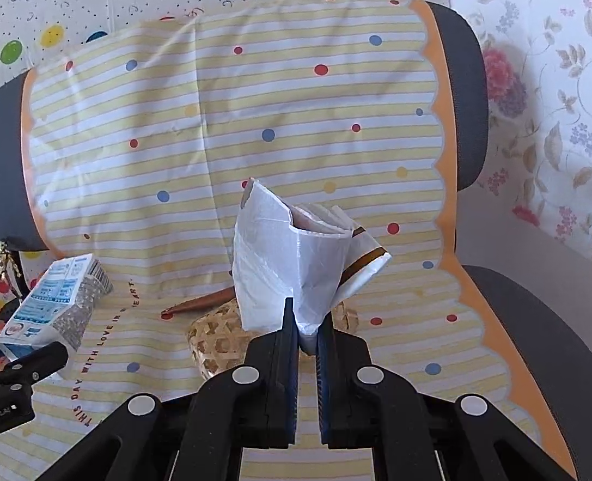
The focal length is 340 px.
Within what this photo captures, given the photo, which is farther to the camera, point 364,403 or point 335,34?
point 335,34

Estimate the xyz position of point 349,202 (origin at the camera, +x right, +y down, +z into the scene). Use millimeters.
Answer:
(64, -45, 396)

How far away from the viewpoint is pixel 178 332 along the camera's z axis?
1.155ft

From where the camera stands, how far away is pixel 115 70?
31.7 centimetres

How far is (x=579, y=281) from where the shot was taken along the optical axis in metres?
0.445

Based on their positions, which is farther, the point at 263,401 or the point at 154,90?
the point at 154,90

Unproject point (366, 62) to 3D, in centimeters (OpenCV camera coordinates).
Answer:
(8.0, -20.3, 34.2)

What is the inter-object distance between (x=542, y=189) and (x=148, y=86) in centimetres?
65.5

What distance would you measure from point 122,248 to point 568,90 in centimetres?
72.1

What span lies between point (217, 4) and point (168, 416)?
589mm

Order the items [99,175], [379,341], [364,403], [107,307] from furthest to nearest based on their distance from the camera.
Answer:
[107,307], [99,175], [379,341], [364,403]

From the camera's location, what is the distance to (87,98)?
32.7 cm

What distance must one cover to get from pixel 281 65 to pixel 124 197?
237mm

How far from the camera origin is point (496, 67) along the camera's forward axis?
511 mm

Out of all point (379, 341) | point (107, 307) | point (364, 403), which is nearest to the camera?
point (364, 403)

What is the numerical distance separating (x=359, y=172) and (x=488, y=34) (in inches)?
18.35

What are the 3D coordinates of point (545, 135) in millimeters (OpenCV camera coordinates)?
(445, -182, 457)

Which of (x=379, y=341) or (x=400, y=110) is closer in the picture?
(x=379, y=341)

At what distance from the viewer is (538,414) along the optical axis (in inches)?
7.69

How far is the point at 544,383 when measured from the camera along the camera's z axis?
0.714ft

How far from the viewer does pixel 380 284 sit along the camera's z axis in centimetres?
39.9

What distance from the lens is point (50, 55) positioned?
395mm

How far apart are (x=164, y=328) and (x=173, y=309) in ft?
0.116
